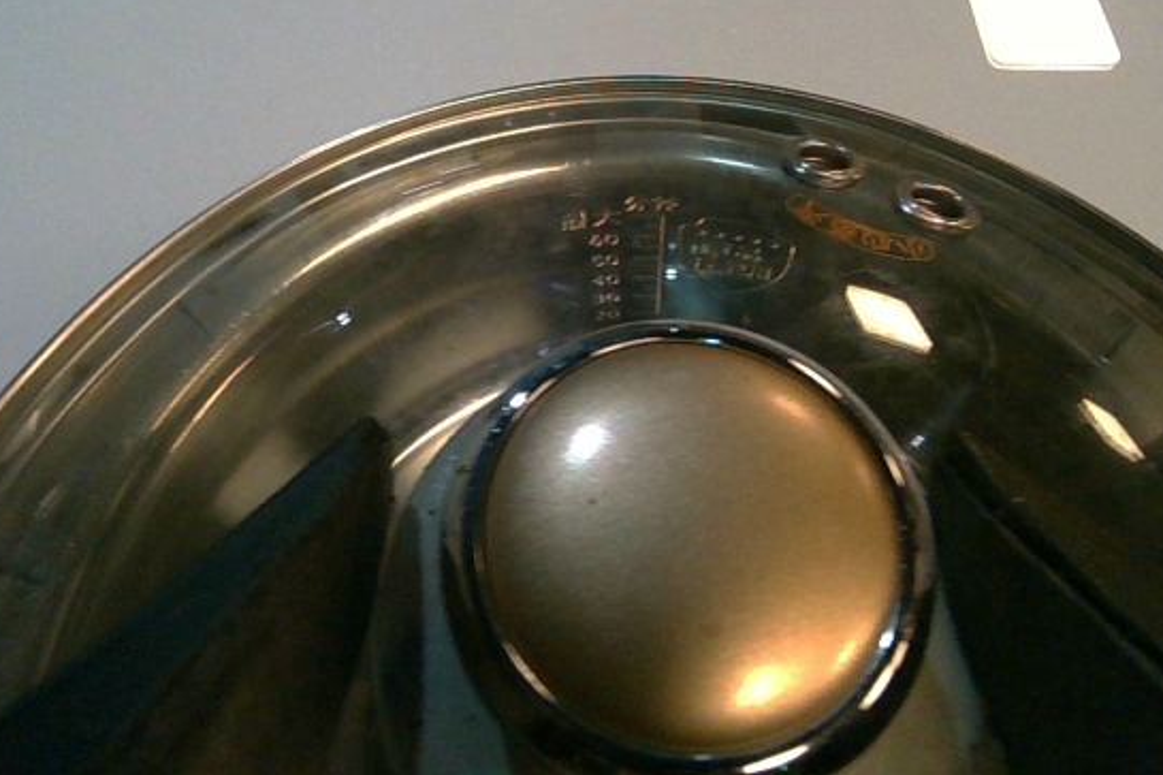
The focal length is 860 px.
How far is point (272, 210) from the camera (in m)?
0.167
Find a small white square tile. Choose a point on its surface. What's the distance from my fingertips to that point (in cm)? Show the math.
Where the fingertips would meet: pixel (655, 457), depth ≈ 10.2 cm
Small white square tile: pixel (1036, 20), depth ≈ 41.3 cm
Forward = object depth - fingertip depth = 41.3 - 10.2 = 31.1 cm
Right of the fingertips ≈ 21.3 cm
Down from the fingertips ≈ -14.7 cm
Total distance = sqrt(forward^2 + right^2 + down^2) = sqrt(31.1^2 + 21.3^2 + (-14.7)^2) = 40.5 cm
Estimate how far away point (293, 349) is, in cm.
16.7
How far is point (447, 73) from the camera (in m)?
0.405
